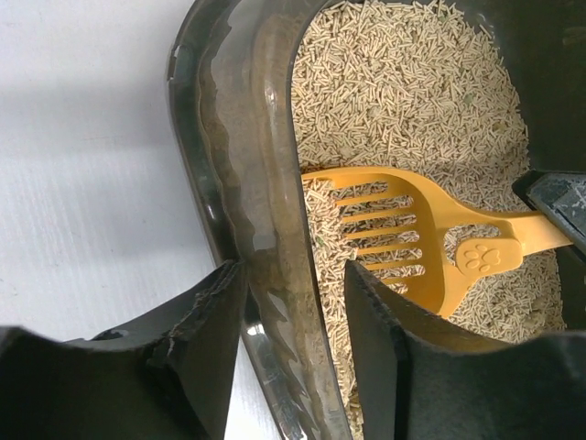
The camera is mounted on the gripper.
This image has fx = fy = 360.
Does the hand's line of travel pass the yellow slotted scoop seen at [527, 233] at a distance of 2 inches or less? no
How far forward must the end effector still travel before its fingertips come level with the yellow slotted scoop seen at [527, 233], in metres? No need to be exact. 0.02 metres forward.
